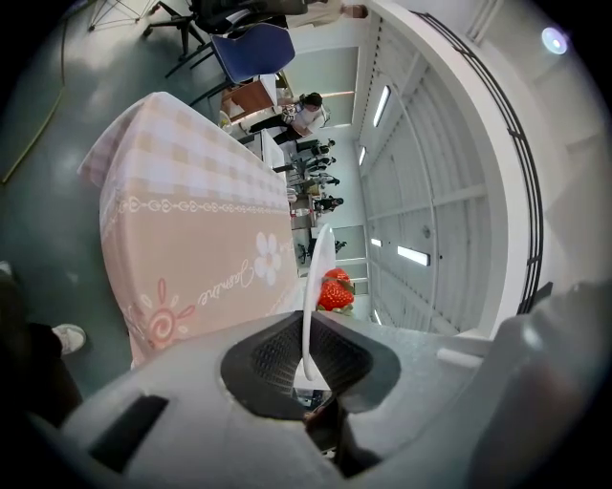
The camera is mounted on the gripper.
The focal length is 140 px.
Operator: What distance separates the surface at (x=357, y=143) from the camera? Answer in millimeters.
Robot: Approx. 4725 millimeters.
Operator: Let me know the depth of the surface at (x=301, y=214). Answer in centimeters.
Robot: Approx. 129.7 centimeters.
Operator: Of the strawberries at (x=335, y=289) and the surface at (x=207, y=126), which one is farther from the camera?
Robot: The surface at (x=207, y=126).
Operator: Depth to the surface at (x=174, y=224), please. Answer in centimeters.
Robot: Approx. 18.0 centimeters.
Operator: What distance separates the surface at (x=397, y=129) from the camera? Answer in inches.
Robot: Approx. 98.2 inches.
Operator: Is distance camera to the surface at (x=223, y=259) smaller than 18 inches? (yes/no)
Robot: Yes.
